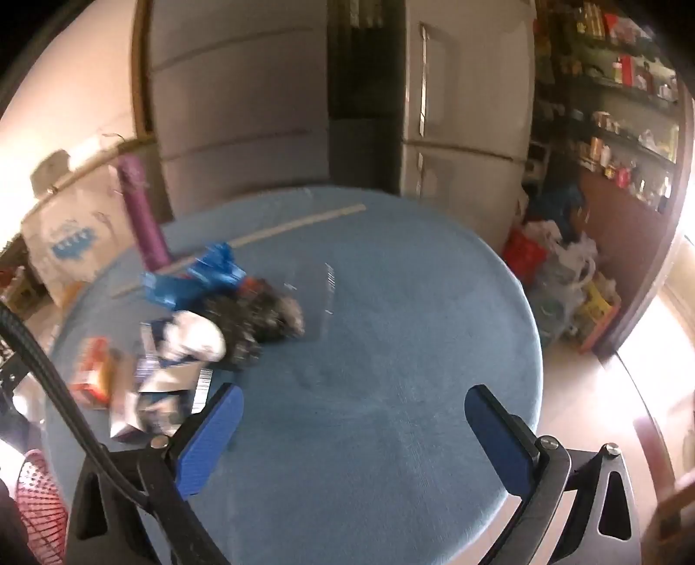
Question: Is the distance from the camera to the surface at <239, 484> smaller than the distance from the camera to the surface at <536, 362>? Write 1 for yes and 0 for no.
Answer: 1

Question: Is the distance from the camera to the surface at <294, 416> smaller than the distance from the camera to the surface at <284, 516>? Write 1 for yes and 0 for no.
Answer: 0

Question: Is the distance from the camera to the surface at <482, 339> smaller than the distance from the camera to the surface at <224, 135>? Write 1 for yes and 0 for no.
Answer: 1

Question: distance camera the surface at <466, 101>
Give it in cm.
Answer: 61.3

